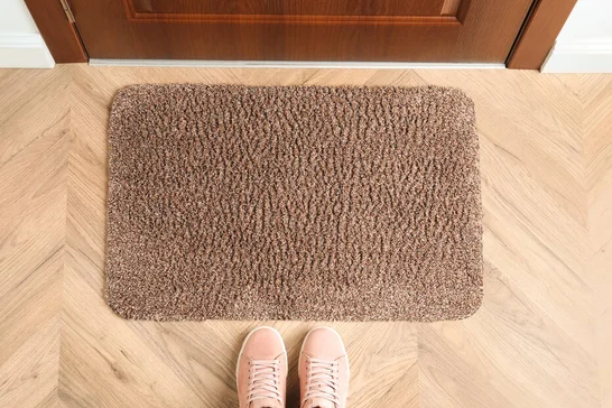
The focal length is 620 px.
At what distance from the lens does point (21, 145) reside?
1.21 m

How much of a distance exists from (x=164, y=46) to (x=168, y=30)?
0.05m

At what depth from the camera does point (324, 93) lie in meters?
1.23

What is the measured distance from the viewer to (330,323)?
1.12 m

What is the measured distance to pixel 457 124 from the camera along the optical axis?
4.00 ft

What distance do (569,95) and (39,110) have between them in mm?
1049

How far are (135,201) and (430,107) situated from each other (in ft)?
1.96

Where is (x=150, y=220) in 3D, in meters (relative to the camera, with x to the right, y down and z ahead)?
(-0.29, 0.03, 1.16)

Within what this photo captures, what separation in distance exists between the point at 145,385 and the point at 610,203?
93 centimetres

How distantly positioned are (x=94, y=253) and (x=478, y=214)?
0.72 metres

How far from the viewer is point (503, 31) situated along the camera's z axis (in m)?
1.17

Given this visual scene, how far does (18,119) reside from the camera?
1.22m

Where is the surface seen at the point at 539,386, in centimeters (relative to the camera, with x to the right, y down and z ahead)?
(41, 32, 110)

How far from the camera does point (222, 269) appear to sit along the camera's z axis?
114 centimetres

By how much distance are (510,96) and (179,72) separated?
2.17 ft

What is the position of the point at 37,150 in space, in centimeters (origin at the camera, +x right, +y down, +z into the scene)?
(-52, -10, 120)

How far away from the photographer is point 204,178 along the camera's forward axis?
1183 millimetres

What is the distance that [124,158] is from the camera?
1.19 m
